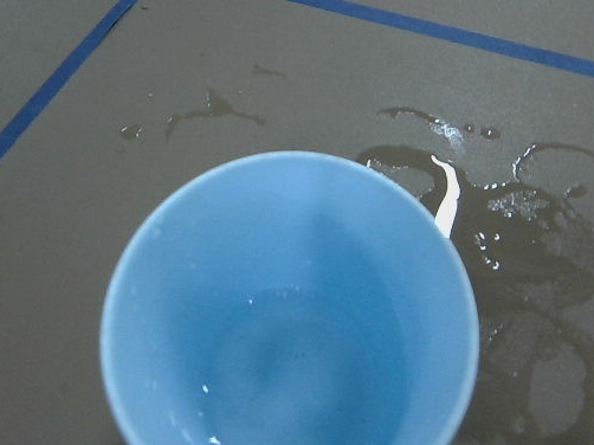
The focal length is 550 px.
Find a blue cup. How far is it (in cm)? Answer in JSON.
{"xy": [290, 305], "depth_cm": 18.6}
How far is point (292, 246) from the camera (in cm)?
17.3
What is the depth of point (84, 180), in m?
0.235
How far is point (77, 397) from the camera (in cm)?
18.3
